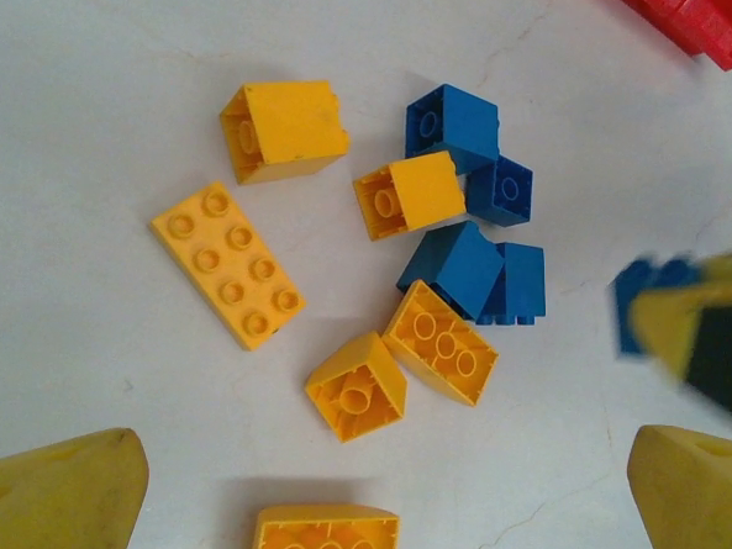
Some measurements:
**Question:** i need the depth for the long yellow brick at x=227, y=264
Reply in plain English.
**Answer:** The camera is separated from the long yellow brick at x=227, y=264 by 194 millimeters.

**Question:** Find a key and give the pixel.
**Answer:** The camera can't see the key from here.

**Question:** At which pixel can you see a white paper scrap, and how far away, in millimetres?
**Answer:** I can't tell, because I don't see any white paper scrap.

